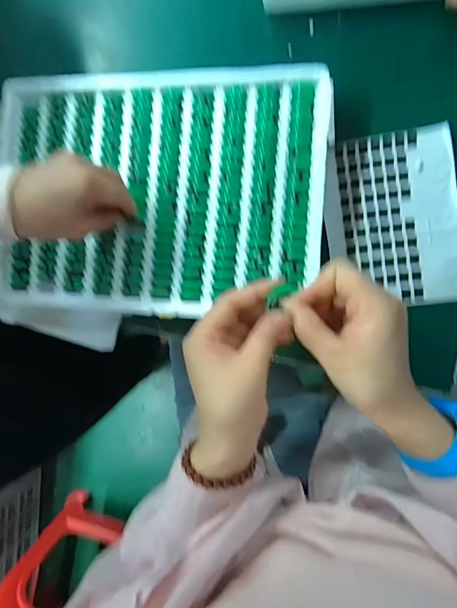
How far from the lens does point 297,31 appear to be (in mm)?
404

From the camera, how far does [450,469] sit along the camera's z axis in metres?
0.274

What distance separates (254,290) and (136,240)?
0.170 m

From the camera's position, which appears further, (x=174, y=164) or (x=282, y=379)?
(x=282, y=379)

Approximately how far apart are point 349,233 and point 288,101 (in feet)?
0.486

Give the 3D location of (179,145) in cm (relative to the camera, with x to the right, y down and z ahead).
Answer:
(-5.3, -17.0, 39.7)

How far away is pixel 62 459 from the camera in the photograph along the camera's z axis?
4.291 feet

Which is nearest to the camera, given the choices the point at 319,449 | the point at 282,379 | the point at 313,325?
the point at 313,325

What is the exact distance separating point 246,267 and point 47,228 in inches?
7.39

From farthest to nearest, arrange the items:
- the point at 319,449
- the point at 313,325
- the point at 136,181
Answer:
the point at 136,181
the point at 319,449
the point at 313,325

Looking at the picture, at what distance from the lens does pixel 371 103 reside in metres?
0.399

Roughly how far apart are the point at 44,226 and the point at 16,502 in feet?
4.180

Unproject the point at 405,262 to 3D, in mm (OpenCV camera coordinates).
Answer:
(182, -43, 388)

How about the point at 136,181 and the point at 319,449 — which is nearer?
the point at 319,449

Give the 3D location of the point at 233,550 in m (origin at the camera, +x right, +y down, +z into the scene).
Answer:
(0.003, 0.172, 0.267)

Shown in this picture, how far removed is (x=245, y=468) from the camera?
0.307 m

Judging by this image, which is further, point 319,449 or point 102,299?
point 102,299

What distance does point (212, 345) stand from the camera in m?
0.294

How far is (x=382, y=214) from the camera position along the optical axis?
1.279 feet

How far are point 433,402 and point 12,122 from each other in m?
0.522

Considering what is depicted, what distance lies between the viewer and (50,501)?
52.44 inches

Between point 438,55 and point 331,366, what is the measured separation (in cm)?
34.9

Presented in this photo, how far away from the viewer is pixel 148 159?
15.86 inches
